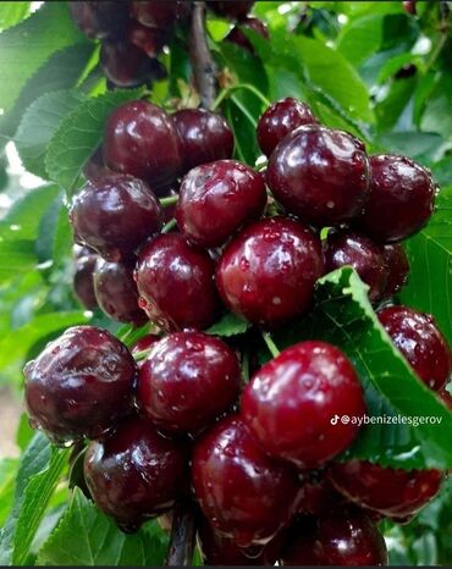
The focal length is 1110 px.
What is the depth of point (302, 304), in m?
0.25
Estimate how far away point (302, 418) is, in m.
0.23
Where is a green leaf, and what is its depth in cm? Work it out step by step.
Position in the image: (82, 136)
Edges: (50, 177), (116, 90)
Apparent span = sqrt((116 - 50)**2 + (177 - 90)**2) = 109 px
Physical span ~ 3.0 cm
Distance from the camera = focal length * physical span / apparent span = 1110 * 3.0 / 109 = 30.6 cm
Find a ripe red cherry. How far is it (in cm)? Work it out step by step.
Position in the image: (241, 485)
Edges: (211, 429), (270, 539)
Apparent span = sqrt((270 - 211)**2 + (539 - 429)**2) = 125 px
Physical span ~ 2.6 cm
Distance from the camera = focal length * physical span / apparent span = 1110 * 2.6 / 125 = 23.1 cm
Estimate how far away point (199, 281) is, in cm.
26.6
